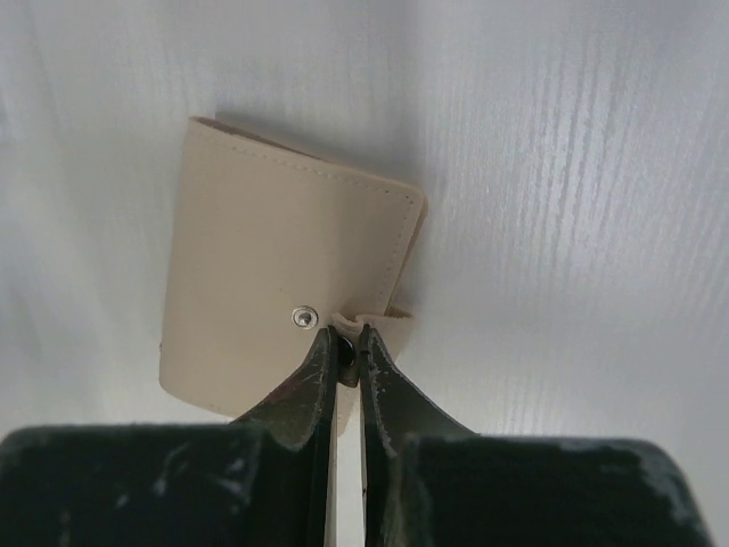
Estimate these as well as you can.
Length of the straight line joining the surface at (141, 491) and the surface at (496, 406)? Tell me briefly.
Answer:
Roughly 15.7 centimetres in a straight line.
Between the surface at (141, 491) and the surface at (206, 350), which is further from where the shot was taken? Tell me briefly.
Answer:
It's the surface at (206, 350).
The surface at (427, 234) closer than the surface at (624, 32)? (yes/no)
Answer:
no
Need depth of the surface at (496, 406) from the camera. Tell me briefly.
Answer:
16.9 centimetres, roughly.
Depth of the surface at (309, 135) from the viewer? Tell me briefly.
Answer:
That's 13.9 centimetres.
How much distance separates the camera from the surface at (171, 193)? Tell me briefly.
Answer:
Roughly 15.6 centimetres from the viewpoint.
